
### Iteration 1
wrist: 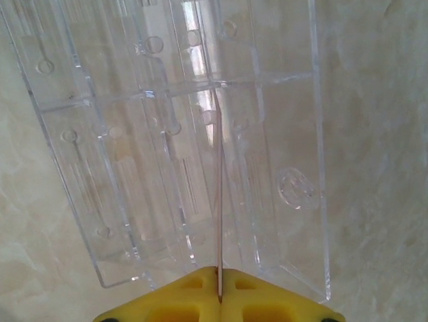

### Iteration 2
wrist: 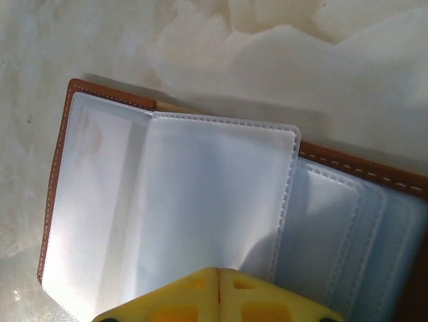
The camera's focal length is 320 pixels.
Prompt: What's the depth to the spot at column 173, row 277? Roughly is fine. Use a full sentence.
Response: Seen from the camera, the spot at column 173, row 277 lies at a depth of 105 millimeters.

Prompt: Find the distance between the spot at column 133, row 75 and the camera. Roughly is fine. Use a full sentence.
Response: The spot at column 133, row 75 appears at a camera distance of 130 millimeters.

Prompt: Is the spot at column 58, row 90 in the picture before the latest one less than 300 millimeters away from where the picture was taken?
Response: yes

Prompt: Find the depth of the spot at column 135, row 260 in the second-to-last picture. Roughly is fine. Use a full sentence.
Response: Relative to the camera, the spot at column 135, row 260 in the second-to-last picture sits at a depth of 209 millimeters.

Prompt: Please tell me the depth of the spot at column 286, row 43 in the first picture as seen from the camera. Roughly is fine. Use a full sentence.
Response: The spot at column 286, row 43 in the first picture appears at a camera distance of 206 millimeters.

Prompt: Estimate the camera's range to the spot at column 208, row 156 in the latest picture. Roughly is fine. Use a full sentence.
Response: The spot at column 208, row 156 in the latest picture appears at a camera distance of 98 millimeters.

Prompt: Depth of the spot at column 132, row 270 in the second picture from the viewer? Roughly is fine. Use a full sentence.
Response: The spot at column 132, row 270 in the second picture has a depth from the camera of 117 millimeters.

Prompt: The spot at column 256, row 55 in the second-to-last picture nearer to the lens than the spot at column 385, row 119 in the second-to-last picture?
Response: yes

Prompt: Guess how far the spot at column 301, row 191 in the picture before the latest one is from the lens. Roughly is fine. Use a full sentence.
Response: Along the camera's viewing axis, the spot at column 301, row 191 in the picture before the latest one is 243 millimeters out.

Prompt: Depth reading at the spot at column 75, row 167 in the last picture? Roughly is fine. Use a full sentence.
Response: In camera coordinates, the spot at column 75, row 167 in the last picture has a depth of 142 millimeters.

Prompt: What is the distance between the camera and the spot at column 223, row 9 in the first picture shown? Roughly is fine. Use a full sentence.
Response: Seen from the camera, the spot at column 223, row 9 in the first picture shown lies at a depth of 186 millimeters.

